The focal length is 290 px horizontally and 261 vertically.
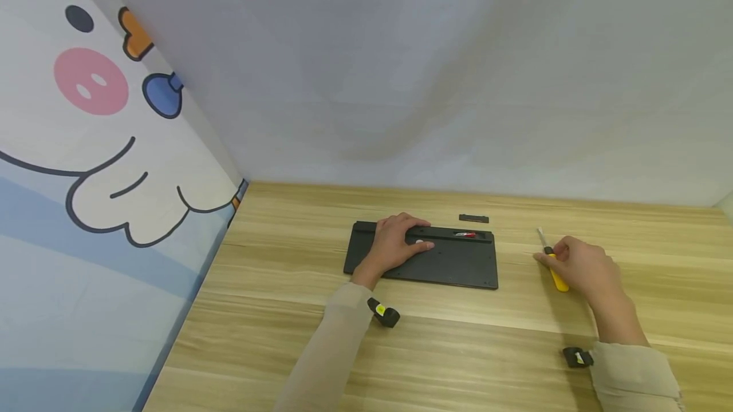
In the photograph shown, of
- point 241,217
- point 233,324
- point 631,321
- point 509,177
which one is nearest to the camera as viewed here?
point 631,321

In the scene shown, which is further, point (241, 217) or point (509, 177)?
point (241, 217)

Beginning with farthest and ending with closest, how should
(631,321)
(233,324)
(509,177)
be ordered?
1. (509,177)
2. (233,324)
3. (631,321)

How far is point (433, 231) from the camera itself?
58.2cm

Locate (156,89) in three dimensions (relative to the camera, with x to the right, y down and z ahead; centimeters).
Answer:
(-34.0, -20.6, 46.1)

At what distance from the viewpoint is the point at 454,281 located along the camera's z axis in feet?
1.747

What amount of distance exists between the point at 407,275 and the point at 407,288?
2.6 cm

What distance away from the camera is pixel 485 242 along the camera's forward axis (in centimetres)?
56.2

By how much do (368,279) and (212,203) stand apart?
0.381m

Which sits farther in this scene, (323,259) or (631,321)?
(323,259)

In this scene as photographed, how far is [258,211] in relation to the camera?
0.659 meters

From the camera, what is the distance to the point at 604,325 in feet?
1.306

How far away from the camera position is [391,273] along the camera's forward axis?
554 mm

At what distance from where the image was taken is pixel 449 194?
0.643 meters

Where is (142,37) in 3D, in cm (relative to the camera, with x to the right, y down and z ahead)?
(-34.0, -27.9, 43.3)

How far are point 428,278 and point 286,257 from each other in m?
0.289

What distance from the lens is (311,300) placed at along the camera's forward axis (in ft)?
1.766

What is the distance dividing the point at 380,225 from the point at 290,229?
19.9cm

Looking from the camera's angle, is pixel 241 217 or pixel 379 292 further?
pixel 241 217

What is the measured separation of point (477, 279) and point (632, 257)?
285 mm

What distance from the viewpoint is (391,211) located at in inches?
24.68

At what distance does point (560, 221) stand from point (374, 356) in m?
0.459

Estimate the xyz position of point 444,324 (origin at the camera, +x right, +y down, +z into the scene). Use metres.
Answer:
(0.124, 0.223, 0.502)
